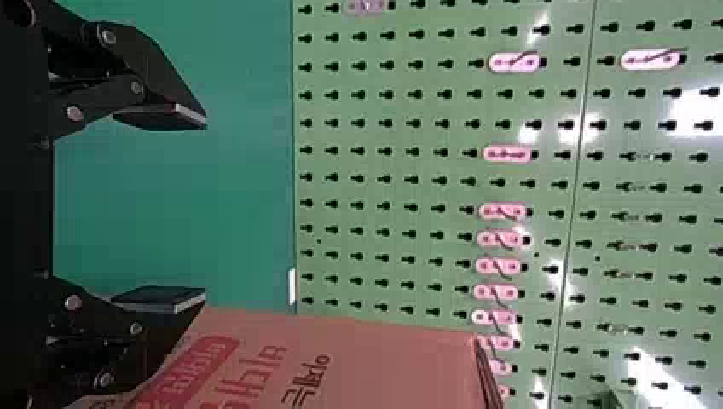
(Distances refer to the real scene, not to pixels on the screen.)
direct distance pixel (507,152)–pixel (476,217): 11.2 centimeters
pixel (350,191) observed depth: 62.8 centimeters
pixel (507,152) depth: 57.2 centimeters
